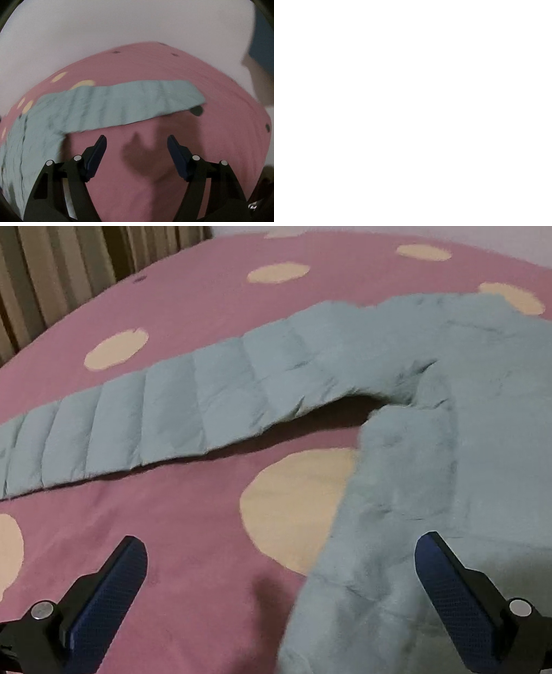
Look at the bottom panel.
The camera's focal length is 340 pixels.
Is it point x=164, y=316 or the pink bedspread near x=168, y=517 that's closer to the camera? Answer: the pink bedspread near x=168, y=517
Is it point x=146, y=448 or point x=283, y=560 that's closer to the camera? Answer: point x=283, y=560
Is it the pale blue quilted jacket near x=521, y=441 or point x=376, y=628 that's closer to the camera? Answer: point x=376, y=628
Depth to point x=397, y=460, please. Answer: 0.185 m
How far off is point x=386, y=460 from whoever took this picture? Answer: 0.186 m
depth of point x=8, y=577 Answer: 0.180 m
